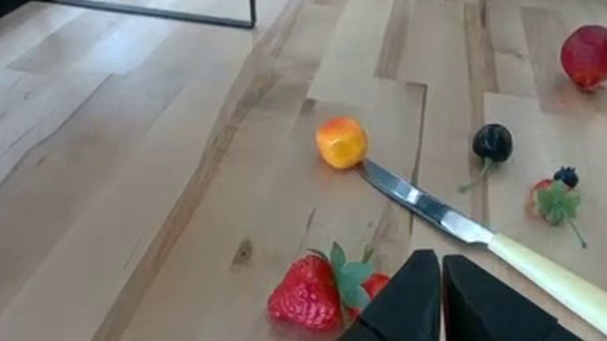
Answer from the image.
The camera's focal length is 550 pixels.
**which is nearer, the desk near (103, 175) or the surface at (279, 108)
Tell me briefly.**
The closer one is the desk near (103, 175).

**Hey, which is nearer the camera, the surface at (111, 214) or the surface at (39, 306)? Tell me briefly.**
The nearer one is the surface at (39, 306).

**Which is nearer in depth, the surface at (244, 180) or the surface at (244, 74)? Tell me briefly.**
The closer one is the surface at (244, 180).

